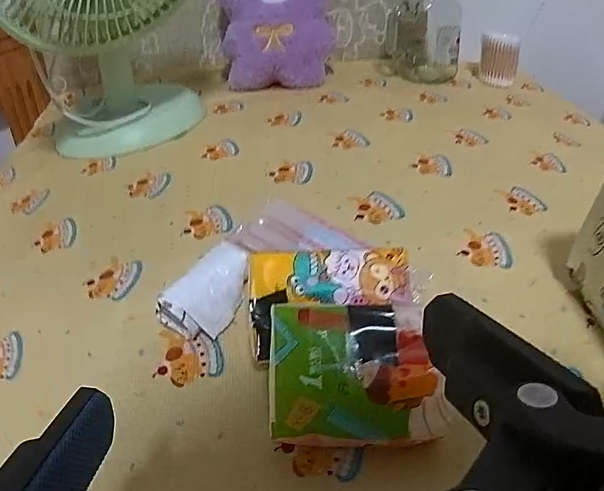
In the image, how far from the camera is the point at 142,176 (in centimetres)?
37.1

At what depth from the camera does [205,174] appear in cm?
36.8

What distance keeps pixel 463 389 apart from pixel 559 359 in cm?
16.3

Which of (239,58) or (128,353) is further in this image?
(239,58)

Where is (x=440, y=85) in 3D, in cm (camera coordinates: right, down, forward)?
(18.1, -21.1, 54.8)

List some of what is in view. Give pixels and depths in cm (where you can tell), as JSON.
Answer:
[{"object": "pink striped bag", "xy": [293, 227], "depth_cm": 24.9}, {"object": "glass jar", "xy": [430, 32]}, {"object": "purple plush toy", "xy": [275, 13], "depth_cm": 48.6}, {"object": "cotton swab container", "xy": [501, 59], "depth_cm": 53.7}, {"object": "cartoon-print pack", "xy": [330, 274], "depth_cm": 20.6}, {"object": "green tissue pack", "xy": [352, 374], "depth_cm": 16.3}]

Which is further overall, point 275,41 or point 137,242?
point 275,41

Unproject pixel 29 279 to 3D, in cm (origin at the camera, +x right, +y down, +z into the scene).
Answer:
(-18.5, 2.2, 26.7)

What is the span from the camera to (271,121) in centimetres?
45.4

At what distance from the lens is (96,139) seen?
16.23 inches

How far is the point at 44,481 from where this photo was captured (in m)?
0.070

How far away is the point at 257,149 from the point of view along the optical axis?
0.400m

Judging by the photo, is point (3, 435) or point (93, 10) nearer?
point (3, 435)

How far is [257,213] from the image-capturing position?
12.53 inches

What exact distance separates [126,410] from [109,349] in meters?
0.043

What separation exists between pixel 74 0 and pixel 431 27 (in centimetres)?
41.6

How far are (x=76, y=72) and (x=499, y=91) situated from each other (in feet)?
1.956

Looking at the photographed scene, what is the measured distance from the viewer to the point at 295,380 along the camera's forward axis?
16.3 cm
